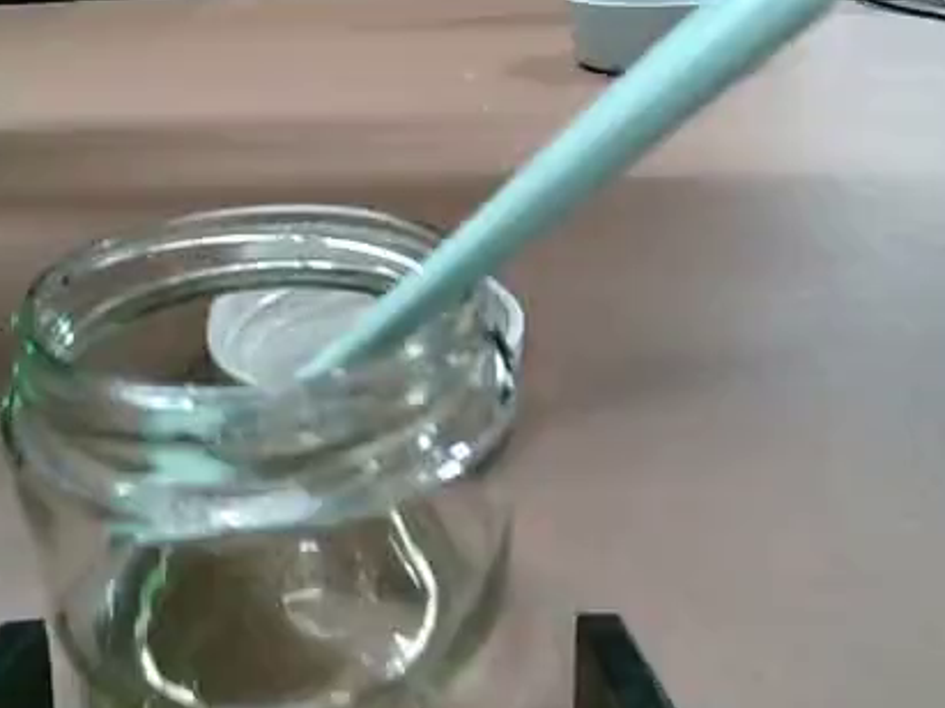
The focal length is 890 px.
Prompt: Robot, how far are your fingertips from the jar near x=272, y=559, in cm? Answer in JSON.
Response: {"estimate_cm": 1.6}

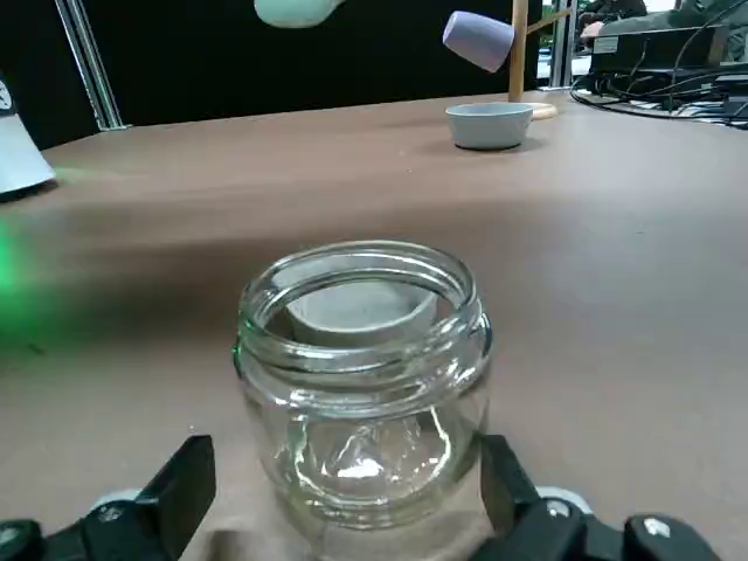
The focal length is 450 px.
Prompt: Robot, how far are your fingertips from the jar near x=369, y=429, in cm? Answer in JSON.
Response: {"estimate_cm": 0.8}

